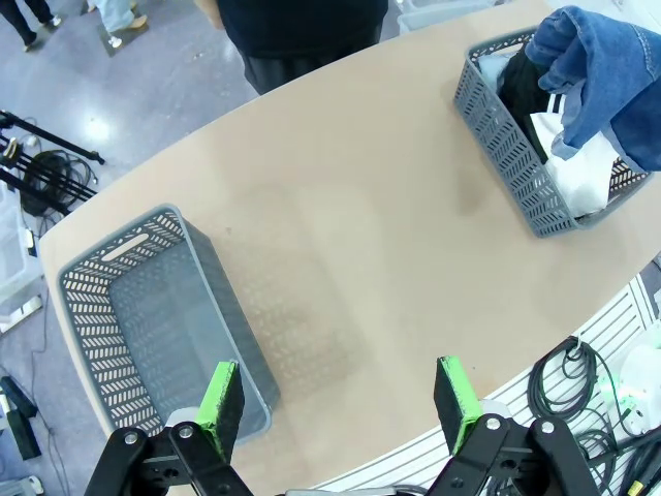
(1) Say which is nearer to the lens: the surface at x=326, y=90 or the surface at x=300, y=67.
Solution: The surface at x=326, y=90.
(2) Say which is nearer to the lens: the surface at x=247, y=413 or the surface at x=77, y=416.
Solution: The surface at x=247, y=413.
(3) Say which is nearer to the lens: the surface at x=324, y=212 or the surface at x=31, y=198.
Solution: The surface at x=324, y=212.
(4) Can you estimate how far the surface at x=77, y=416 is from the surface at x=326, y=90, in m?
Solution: 1.722 m.
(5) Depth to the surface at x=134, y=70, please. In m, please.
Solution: 1.633 m.
